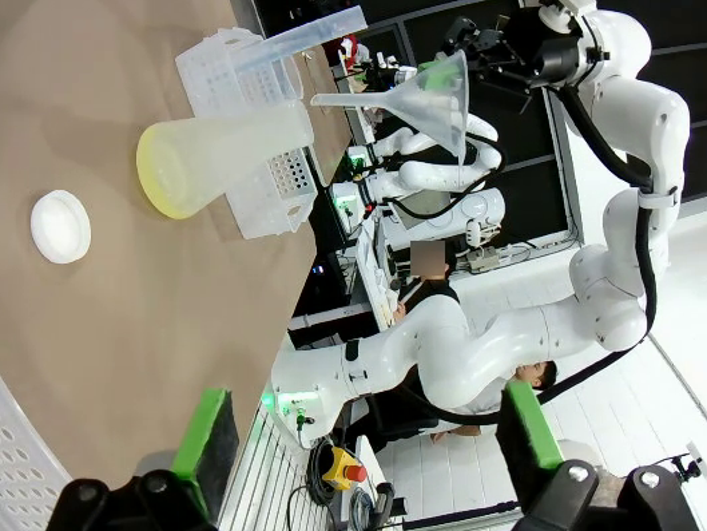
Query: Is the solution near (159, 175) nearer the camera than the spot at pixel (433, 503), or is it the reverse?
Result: the solution near (159, 175)
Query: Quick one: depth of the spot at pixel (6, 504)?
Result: ~188 mm
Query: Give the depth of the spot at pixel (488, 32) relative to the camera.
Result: ~456 mm
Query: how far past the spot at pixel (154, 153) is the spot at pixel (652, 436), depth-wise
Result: ~1885 mm
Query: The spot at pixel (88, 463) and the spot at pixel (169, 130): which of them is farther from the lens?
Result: the spot at pixel (169, 130)
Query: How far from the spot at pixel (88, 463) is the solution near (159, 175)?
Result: ~269 mm
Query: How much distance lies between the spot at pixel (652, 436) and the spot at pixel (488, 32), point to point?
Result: ~2744 mm
